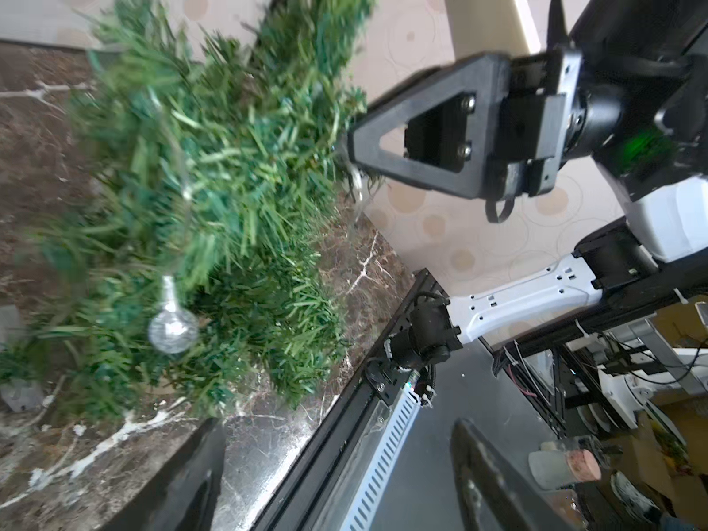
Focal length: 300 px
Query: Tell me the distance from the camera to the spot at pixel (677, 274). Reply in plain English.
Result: Approximately 37.8 cm.
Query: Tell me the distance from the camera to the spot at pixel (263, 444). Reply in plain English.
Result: Approximately 36.8 cm.
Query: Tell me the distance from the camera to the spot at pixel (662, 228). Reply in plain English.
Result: Approximately 32.1 cm.
